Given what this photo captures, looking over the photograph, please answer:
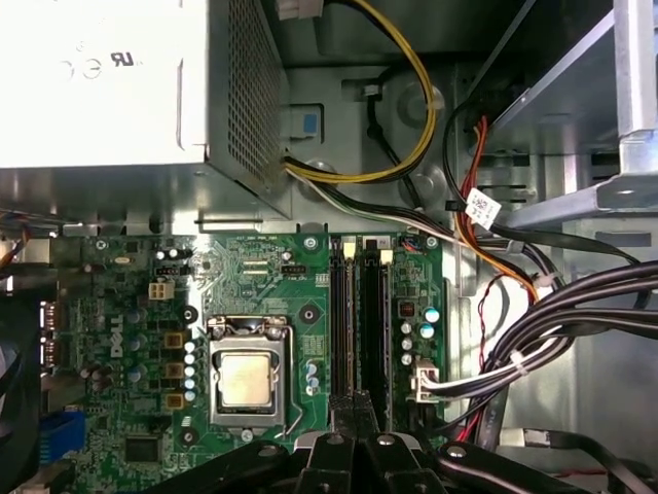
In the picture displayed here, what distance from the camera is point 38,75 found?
11.3 cm

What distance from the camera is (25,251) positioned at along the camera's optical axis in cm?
22.4

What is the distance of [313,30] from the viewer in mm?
216

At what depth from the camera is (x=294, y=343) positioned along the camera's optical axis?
244mm

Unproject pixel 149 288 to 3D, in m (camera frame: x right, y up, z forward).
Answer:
(-0.105, -0.022, 0.241)

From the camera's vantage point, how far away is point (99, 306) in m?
0.254

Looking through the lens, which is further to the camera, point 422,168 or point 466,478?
point 422,168

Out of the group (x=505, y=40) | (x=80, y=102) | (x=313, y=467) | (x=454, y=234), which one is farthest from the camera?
(x=454, y=234)

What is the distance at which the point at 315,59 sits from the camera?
0.829ft

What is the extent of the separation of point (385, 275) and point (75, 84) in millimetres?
172

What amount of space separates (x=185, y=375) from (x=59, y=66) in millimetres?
185

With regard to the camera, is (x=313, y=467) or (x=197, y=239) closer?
(x=313, y=467)

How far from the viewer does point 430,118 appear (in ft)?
0.675

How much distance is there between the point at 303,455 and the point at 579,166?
0.237 metres

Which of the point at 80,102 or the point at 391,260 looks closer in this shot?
the point at 80,102

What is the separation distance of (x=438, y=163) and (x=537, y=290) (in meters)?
0.097

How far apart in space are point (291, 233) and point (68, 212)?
0.403 ft

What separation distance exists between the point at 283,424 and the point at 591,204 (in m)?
0.199

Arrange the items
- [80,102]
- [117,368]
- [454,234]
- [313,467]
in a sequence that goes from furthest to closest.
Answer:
1. [117,368]
2. [454,234]
3. [80,102]
4. [313,467]

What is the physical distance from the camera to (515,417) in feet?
0.833

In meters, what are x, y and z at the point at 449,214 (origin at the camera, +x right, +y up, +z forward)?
(0.076, 0.023, 0.253)

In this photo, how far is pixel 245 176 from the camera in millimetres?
148

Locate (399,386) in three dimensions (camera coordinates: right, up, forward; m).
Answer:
(0.042, -0.078, 0.236)
